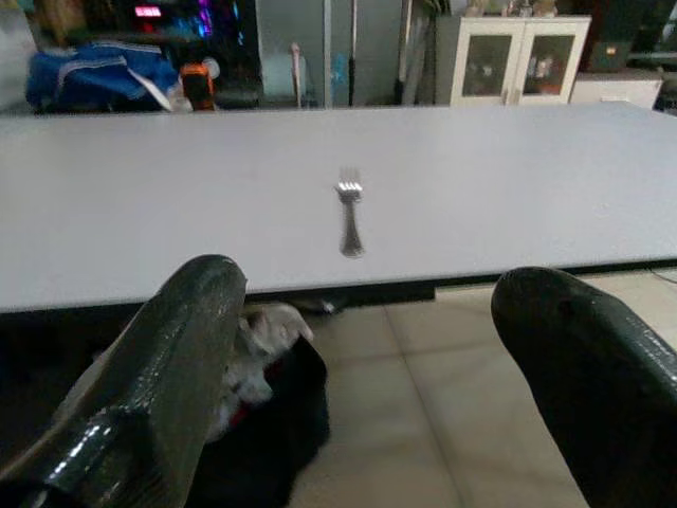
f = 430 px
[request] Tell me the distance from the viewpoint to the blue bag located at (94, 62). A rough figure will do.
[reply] 88 centimeters.
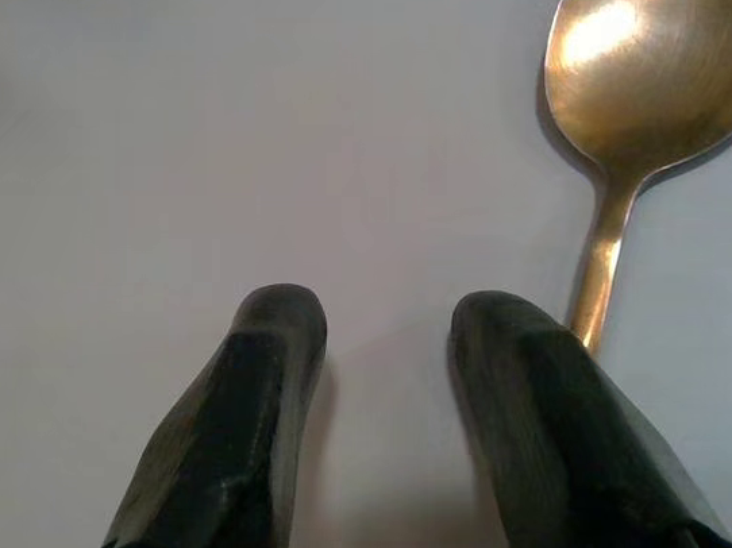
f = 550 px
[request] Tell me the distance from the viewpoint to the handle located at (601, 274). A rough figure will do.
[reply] 11 centimeters.
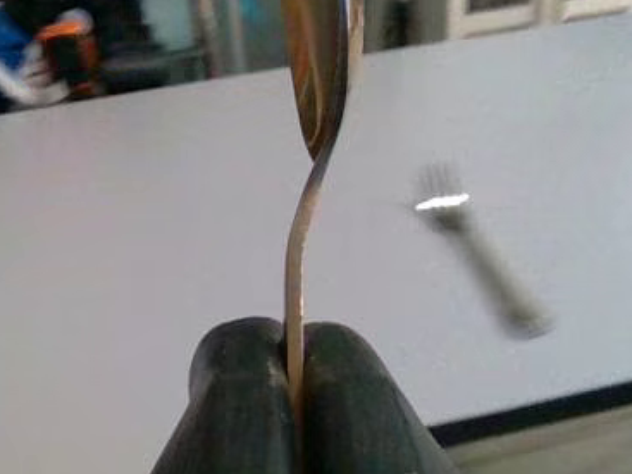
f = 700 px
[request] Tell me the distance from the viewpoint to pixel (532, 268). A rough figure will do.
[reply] 39 centimeters.
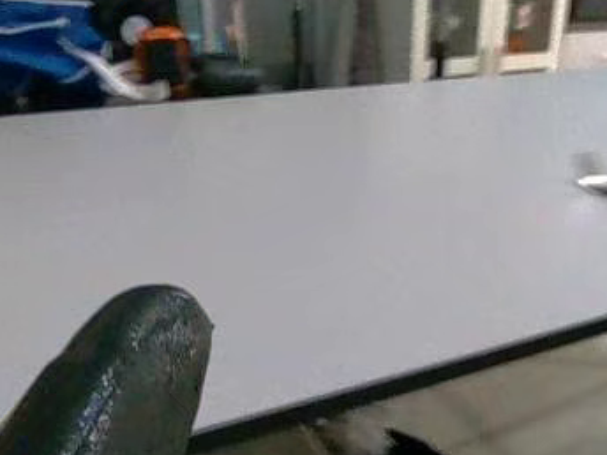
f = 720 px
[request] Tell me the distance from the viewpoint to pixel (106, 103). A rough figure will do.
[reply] 98 centimeters.
